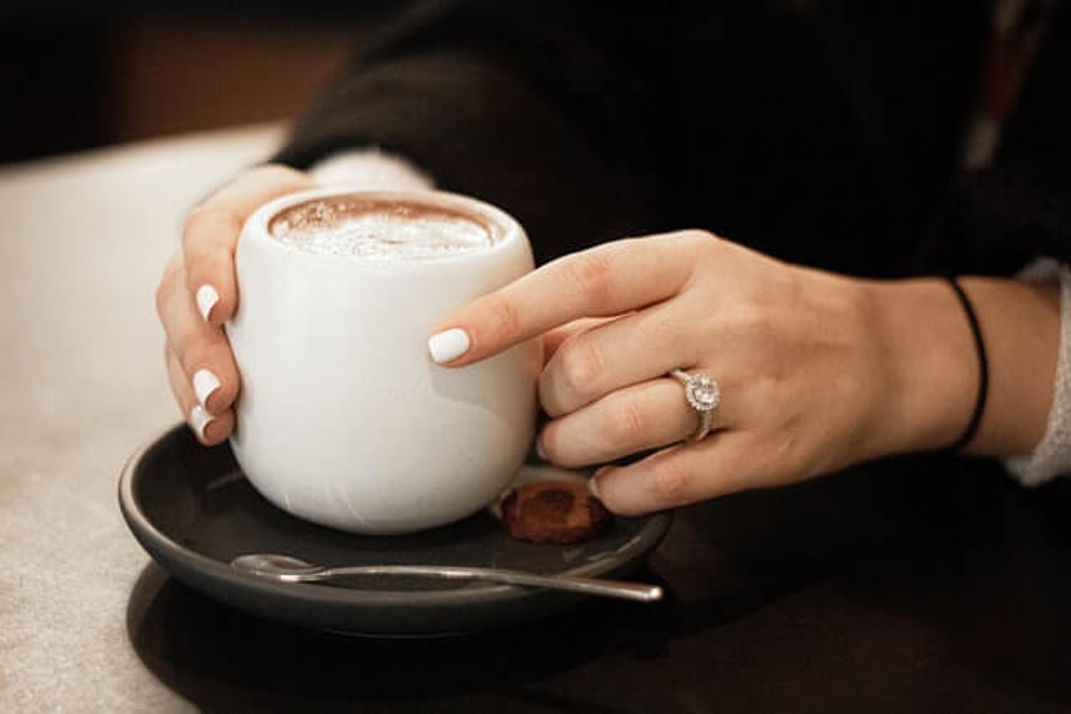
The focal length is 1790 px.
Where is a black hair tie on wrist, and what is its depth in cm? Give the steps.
Location: (979, 363)
Endpoints: (954, 276), (969, 442)
Size in pixels = √((969 - 954)² + (442 - 276)²) = 167 px
Physical size ≈ 5.1 cm
Depth = focal length × physical size / size in pixels = 1790 × 5.1 / 167 = 54.7 cm
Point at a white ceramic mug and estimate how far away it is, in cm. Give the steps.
Location: (377, 378)
Endpoints: (293, 194), (440, 522)
Size in pixels = √((440 - 293)² + (522 - 194)²) = 359 px
Physical size ≈ 9.3 cm
Depth = focal length × physical size / size in pixels = 1790 × 9.3 / 359 = 46.4 cm
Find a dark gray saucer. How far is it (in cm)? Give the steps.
Location: (245, 522)
Endpoints: (124, 517), (636, 567)
Size in pixels = √((636 - 124)² + (567 - 517)²) = 514 px
Physical size ≈ 13.9 cm
Depth = focal length × physical size / size in pixels = 1790 × 13.9 / 514 = 48.4 cm
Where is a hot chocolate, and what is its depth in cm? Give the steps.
Location: (380, 229)
Endpoints: (270, 224), (496, 236)
Size in pixels = √((496 - 270)² + (236 - 224)²) = 226 px
Physical size ≈ 6.2 cm
Depth = focal length × physical size / size in pixels = 1790 × 6.2 / 226 = 49.1 cm
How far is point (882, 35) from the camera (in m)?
0.808
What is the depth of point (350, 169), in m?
0.630
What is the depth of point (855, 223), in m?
0.818
